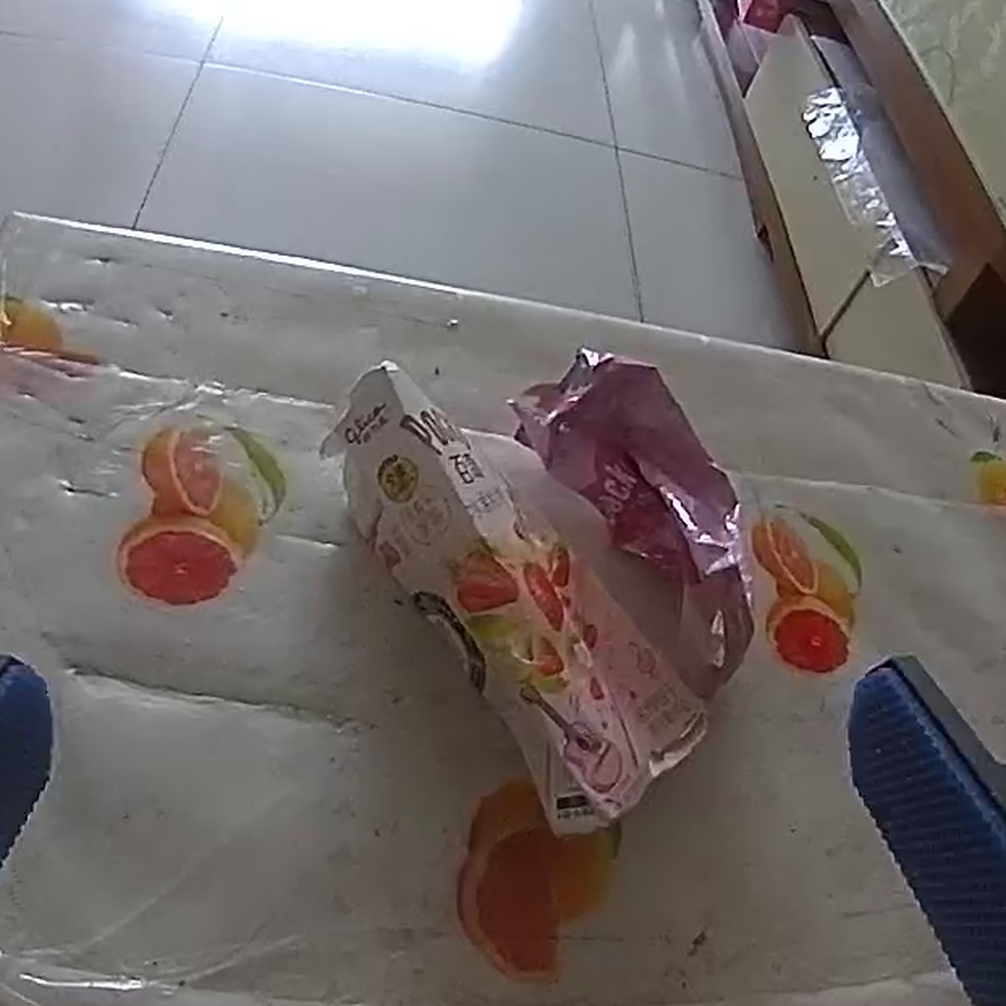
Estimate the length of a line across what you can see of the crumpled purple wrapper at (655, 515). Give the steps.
Actual size ≈ 5.1 cm
Edges: (612, 546), (720, 469)
Size in the image = √((720 - 612)² + (546 - 469)²) = 133 px
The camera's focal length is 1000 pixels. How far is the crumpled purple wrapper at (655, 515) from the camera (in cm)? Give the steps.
Depth = focal length × actual size / size in the image = 1000 × 5.1 / 133 = 38.3 cm
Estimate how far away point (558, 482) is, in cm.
39.5
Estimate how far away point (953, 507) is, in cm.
43.9
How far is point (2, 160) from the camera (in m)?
1.066
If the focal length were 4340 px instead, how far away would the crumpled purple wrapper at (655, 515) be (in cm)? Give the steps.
Depth = focal length × actual size / size in the image = 4340 × 5.1 / 133 = 166.4 cm
